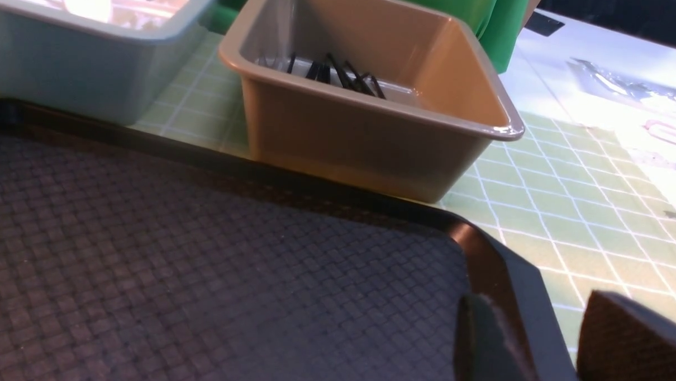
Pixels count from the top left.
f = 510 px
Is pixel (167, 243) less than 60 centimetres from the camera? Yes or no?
Yes
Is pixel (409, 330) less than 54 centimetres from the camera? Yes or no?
Yes
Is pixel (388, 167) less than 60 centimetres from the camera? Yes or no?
Yes
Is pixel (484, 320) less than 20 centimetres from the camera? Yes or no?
Yes
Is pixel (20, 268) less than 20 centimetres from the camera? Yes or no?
No
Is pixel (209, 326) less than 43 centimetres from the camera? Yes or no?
Yes
